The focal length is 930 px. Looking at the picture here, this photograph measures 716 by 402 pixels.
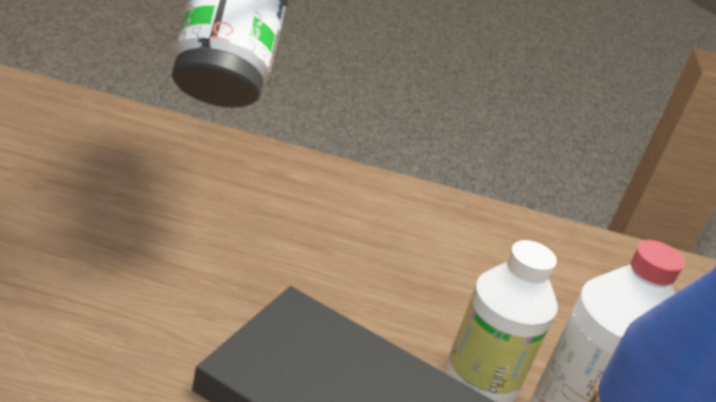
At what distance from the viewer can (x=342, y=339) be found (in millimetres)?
675

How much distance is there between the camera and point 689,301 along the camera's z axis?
0.456 metres

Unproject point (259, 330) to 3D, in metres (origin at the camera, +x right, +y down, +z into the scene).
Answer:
(-0.071, 0.093, 0.662)

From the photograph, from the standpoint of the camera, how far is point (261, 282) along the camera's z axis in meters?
0.746

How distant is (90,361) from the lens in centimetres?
63.3

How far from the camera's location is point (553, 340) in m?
0.770

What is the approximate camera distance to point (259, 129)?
8.103 feet

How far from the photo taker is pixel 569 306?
2.669 feet

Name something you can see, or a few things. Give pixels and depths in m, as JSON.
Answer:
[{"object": "bottle", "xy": [505, 324], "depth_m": 0.645}, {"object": "jar", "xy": [232, 12], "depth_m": 0.639}]

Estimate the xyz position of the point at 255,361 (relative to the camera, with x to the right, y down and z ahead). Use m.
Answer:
(-0.070, 0.110, 0.636)

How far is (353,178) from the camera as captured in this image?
0.905 meters
